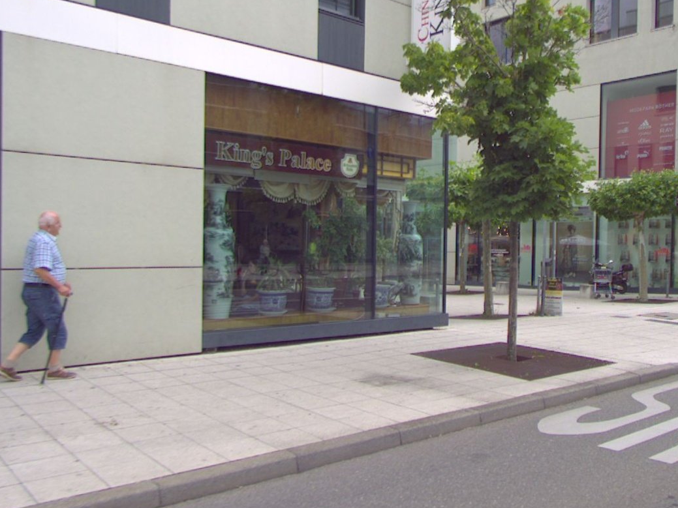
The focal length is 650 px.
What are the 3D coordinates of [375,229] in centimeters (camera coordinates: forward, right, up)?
(1218, 71, 44)

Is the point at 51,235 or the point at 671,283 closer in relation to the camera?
the point at 51,235

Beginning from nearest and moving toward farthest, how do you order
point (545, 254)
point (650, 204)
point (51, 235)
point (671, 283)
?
point (51, 235) < point (650, 204) < point (671, 283) < point (545, 254)

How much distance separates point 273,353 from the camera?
28.3 feet

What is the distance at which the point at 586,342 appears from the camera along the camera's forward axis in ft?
32.6

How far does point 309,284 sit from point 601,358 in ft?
14.3

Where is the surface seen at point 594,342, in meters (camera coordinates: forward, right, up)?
(9.93, 4.00, -1.34)

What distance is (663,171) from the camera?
763 inches

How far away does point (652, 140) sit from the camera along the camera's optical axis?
2412cm

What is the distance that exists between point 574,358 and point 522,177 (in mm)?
2441

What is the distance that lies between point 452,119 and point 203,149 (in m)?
3.22

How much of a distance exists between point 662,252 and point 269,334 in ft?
63.1

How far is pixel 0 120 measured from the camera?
7100 millimetres

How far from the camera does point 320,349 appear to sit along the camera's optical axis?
29.5 ft

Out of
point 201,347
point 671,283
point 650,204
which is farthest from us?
point 671,283

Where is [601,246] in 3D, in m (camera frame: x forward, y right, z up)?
(25.22, 10.46, 0.29)

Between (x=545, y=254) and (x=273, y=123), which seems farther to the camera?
(x=545, y=254)

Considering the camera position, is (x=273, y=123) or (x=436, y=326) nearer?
(x=273, y=123)

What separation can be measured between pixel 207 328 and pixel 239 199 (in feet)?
23.9

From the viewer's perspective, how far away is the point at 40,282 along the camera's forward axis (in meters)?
6.73

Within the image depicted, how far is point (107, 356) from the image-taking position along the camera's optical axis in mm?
7837

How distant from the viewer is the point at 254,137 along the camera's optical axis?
363 inches

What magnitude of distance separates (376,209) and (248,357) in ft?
15.2
